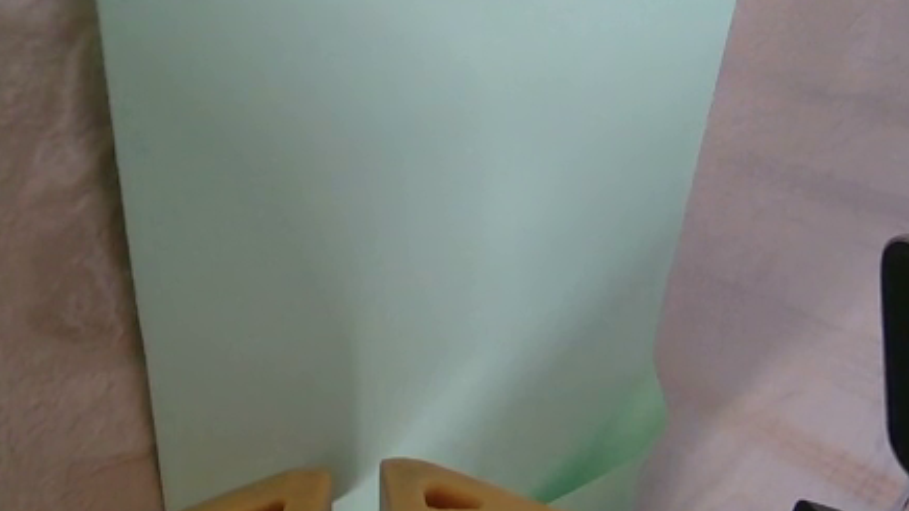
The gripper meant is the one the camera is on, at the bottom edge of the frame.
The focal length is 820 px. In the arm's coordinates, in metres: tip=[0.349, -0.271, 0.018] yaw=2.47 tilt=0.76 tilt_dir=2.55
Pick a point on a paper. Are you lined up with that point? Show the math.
Paper: pixel (411, 74)
Where the gripper would land, going straight down: (337, 488)
Offset right in the image ≈ 0.007 m
Offset up in the image ≈ 0.049 m
Image right, in the arm's axes = (cos(yaw), sin(yaw)) = (cos(2.47), sin(2.47)) = (-0.783, 0.622)
Image up, in the arm's axes = (-sin(yaw), cos(yaw)) = (-0.622, -0.783)
Move = offset right × image right + offset up × image up = 0.007 × (-0.783, 0.622) + 0.049 × (-0.622, -0.783) = (-0.036, -0.034) m
Target = tip + move = (0.349, -0.271) + (-0.036, -0.034) = (0.313, -0.305) m
Length of the move = √((-0.036)² + (-0.034)²) = 0.050 m
Lined up (within 0.02 m)? 0.050 ≥ 0.02, so no
